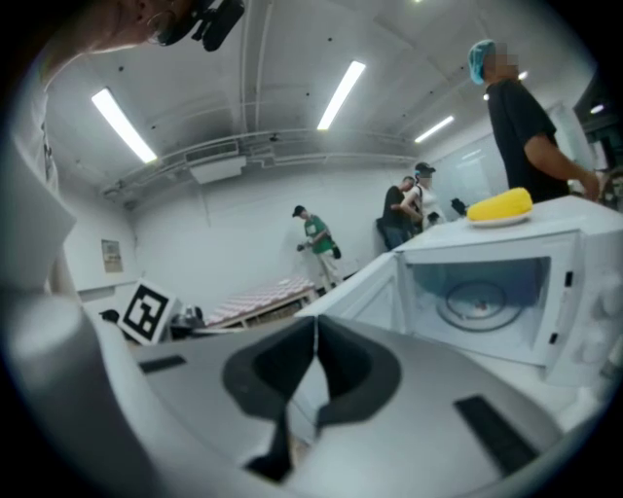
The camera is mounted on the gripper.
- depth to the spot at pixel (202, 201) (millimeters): 2492
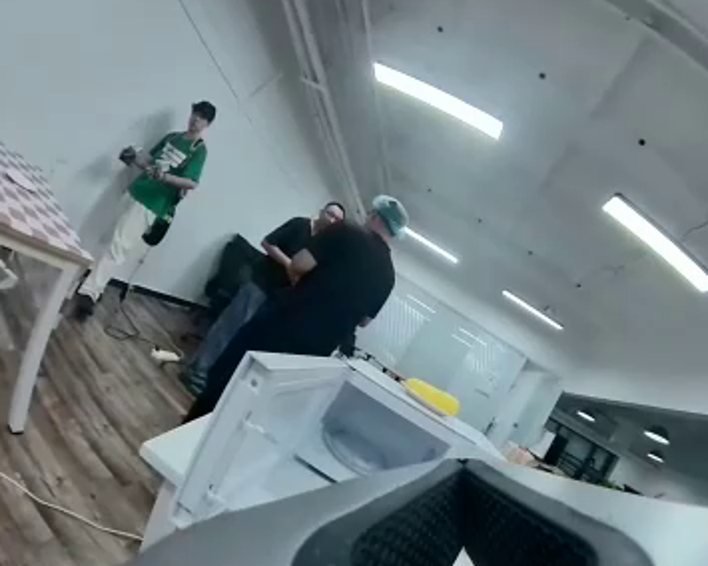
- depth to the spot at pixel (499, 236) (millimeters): 4937
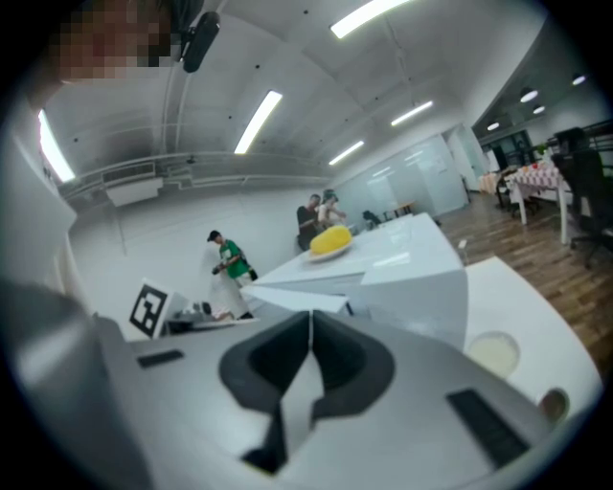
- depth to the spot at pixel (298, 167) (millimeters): 4773
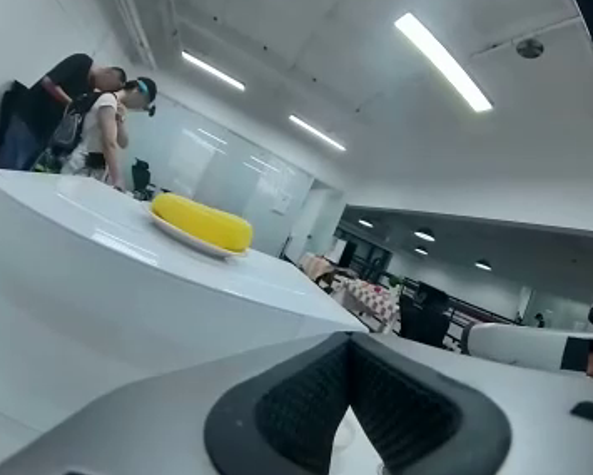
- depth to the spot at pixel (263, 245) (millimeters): 5610
